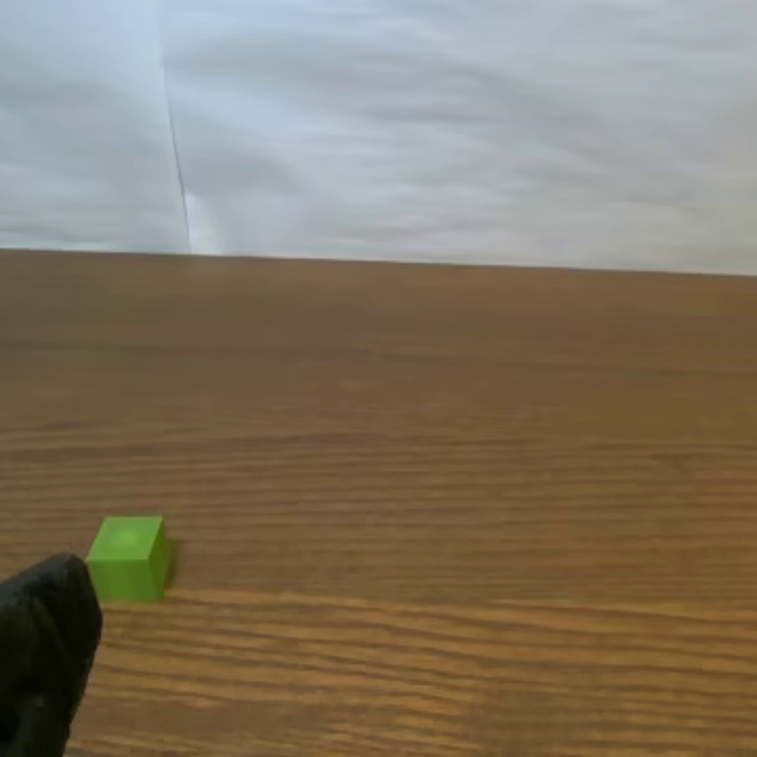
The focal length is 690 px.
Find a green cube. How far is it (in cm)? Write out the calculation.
Location: (131, 558)
Endpoints: (128, 518), (128, 600)
Size in pixels = 600 − 518 = 82 px
Real size ≈ 3.6 cm
Depth = focal length × real size / size in pixels = 690 × 3.6 / 82 = 30.3 cm
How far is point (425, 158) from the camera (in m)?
0.590
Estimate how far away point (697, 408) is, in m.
0.446
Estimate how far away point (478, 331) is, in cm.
52.7
